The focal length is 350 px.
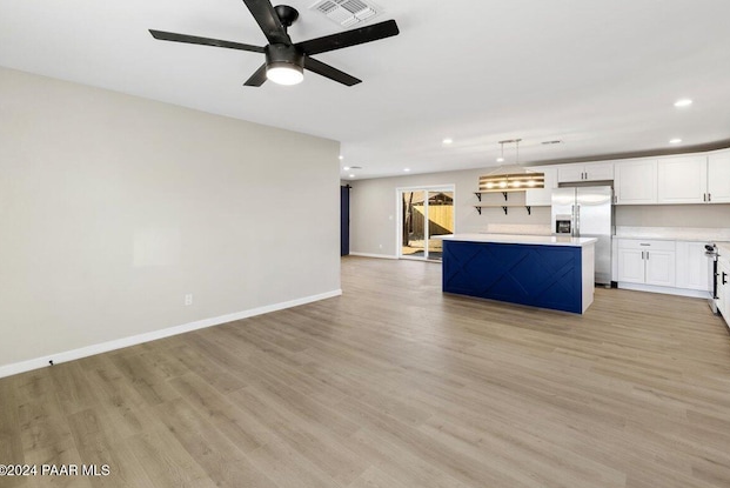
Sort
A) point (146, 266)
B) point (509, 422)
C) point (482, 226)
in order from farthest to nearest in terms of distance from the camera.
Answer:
point (482, 226) → point (146, 266) → point (509, 422)

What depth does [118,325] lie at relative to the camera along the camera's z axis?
11.7 feet

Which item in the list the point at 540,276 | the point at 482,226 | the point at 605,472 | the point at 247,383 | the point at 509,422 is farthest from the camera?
the point at 482,226

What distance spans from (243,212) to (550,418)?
12.7 ft

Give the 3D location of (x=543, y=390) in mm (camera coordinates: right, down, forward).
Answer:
(1314, 1079, 2572)

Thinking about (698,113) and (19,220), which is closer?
(19,220)

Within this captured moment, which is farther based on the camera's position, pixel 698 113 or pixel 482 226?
pixel 482 226

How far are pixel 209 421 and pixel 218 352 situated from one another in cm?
123

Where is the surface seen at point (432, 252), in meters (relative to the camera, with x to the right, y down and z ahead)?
(1.94, 0.23, 10.10)

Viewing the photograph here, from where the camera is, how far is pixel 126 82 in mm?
3237

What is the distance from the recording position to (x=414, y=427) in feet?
7.06

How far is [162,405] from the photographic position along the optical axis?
245 cm

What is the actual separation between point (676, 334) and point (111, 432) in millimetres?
5152

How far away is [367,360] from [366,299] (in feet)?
7.69

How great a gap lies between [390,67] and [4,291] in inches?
146

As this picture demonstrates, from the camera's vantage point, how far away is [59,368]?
3081mm

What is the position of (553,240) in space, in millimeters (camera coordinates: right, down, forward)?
(2705, -52, 5014)

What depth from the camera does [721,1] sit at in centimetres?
197

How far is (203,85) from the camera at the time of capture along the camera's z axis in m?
3.30

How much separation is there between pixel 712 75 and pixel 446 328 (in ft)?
11.0

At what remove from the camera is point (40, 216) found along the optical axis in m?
3.10

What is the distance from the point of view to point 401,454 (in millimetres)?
1912

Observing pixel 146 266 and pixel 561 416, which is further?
pixel 146 266
